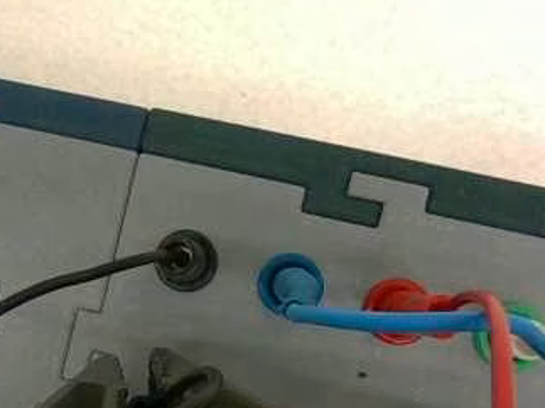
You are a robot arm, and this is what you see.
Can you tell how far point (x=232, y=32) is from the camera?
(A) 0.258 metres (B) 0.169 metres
(A)
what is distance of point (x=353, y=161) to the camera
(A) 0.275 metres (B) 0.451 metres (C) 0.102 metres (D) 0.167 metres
(D)
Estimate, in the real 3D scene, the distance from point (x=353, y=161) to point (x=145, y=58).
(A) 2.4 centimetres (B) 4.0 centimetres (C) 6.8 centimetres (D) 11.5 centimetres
(D)
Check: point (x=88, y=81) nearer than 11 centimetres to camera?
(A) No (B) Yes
(A)
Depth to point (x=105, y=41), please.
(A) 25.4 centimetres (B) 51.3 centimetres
(A)
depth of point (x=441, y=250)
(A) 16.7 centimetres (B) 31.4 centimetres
(A)
